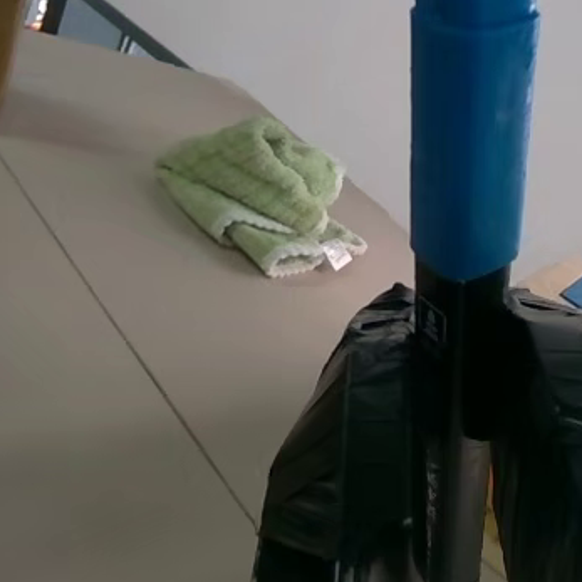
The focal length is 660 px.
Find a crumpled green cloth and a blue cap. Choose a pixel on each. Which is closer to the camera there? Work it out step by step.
Crumpled green cloth: at (262, 197), depth ≈ 46.3 cm
Blue cap: at (473, 113), depth ≈ 7.0 cm
Compare the depths: 7.0 < 46.3
Answer: blue cap
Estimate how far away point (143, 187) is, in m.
0.48
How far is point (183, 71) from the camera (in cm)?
75.0
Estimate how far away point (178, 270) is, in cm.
40.7
